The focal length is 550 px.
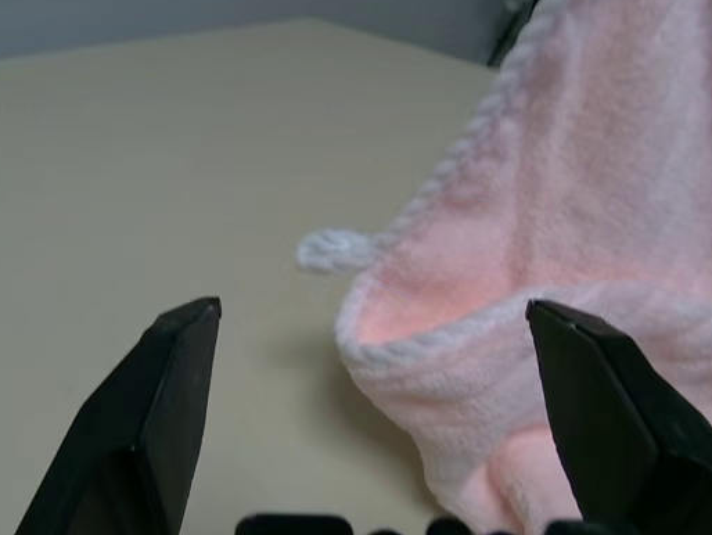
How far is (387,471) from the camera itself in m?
0.247

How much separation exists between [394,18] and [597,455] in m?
1.780

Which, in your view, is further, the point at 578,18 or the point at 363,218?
the point at 363,218

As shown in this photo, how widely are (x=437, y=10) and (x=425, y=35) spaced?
0.084 m

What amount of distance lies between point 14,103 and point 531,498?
2.310ft

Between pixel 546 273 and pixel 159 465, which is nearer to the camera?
pixel 159 465

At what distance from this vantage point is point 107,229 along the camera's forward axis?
40.5 cm

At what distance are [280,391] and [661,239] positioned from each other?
0.616 feet

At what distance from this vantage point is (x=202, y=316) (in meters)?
0.106

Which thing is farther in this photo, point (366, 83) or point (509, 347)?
point (366, 83)

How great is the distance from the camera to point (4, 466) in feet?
0.773

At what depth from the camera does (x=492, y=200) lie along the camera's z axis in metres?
0.232

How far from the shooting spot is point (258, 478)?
239 millimetres

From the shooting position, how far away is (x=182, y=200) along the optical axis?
1.468ft

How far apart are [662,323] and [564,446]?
131 mm

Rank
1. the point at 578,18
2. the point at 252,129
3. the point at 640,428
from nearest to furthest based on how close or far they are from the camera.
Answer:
the point at 640,428 → the point at 578,18 → the point at 252,129

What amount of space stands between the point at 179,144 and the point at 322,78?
0.952 feet

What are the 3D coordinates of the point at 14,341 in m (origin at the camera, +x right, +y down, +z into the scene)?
(-0.197, 0.043, 0.301)

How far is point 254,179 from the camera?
1.591 ft

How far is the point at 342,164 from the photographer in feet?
1.710

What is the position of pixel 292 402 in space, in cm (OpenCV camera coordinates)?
(-3.3, 6.9, 27.6)

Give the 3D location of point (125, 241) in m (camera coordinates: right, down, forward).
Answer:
(-0.171, -0.018, 0.392)

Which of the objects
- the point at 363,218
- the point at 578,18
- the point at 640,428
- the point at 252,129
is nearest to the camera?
the point at 640,428
